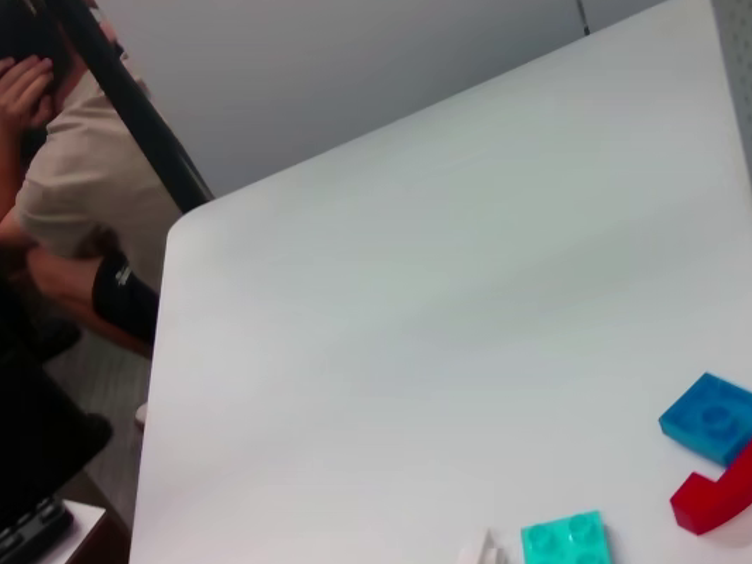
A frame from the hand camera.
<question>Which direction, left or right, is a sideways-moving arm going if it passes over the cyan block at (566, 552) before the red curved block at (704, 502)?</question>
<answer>Right</answer>
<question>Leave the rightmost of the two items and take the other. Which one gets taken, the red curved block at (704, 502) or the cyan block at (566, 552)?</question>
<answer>The cyan block</answer>
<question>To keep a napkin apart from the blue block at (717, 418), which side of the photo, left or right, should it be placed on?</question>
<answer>Left</answer>
